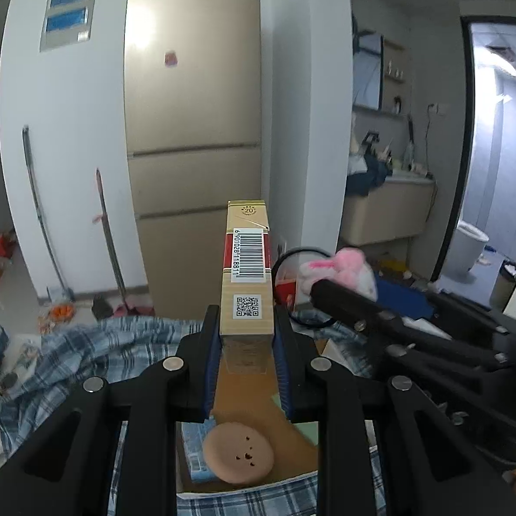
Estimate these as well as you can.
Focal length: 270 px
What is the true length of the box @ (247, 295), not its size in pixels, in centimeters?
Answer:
9.5
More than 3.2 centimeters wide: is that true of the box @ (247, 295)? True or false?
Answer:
False.
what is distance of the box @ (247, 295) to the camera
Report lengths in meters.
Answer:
0.110
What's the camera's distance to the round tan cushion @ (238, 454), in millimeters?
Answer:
220
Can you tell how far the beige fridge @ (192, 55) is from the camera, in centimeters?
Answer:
77.7
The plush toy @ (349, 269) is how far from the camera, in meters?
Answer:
0.141
